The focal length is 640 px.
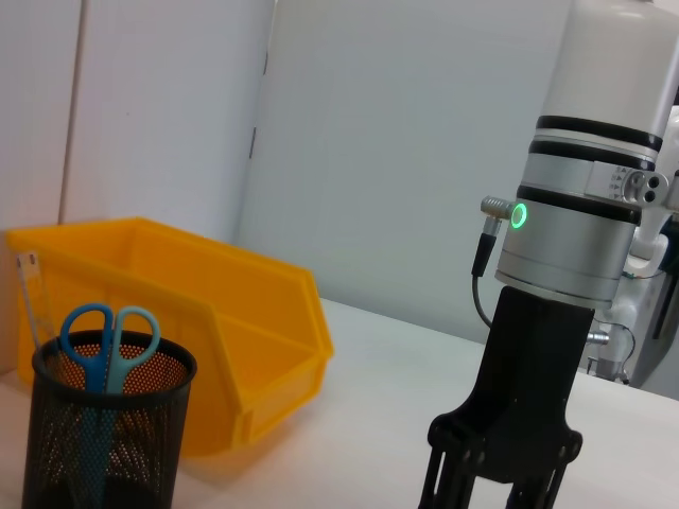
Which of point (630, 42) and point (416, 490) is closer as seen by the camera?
point (630, 42)

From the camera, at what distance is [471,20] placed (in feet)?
2.60

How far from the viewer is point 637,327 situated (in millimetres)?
1963

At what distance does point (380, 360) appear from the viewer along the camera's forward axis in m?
0.70

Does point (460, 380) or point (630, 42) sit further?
point (460, 380)

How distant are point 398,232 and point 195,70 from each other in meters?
0.33

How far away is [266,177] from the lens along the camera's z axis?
90.9 centimetres

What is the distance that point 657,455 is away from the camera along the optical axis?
0.60 meters

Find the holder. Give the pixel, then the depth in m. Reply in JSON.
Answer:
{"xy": [105, 435], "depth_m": 0.315}

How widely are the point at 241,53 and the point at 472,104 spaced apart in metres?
0.29

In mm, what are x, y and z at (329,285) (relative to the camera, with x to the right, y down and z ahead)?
(-4, 40, 904)

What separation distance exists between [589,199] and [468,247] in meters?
0.57

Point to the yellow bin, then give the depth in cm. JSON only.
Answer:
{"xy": [244, 318], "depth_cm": 55.1}

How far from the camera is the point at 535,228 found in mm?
281

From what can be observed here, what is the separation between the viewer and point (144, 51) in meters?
0.60

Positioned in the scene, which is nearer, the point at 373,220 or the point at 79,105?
the point at 79,105

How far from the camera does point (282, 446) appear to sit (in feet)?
1.61

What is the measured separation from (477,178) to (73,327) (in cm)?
53.6

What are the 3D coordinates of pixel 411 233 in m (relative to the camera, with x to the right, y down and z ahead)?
(0.105, -0.031, 0.859)
